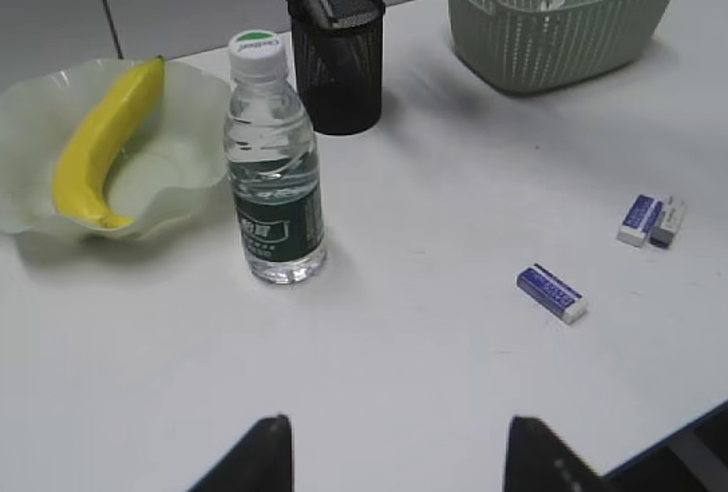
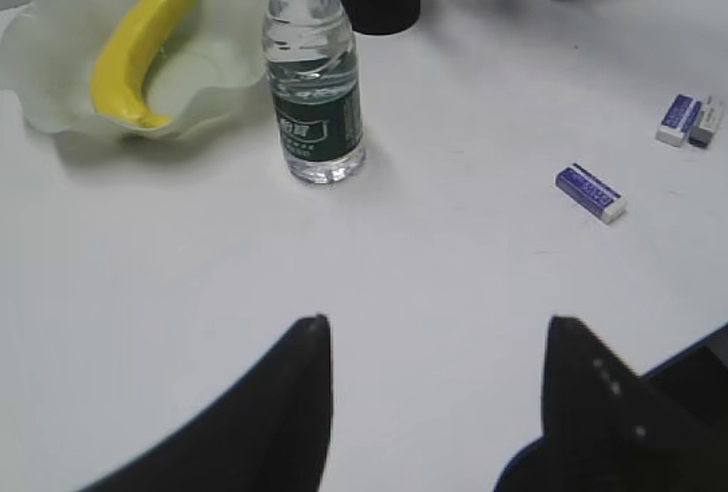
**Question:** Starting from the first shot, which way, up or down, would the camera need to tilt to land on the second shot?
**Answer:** down

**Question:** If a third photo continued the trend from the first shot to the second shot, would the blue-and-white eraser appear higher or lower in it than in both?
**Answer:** higher

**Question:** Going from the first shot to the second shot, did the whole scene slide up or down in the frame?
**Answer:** up

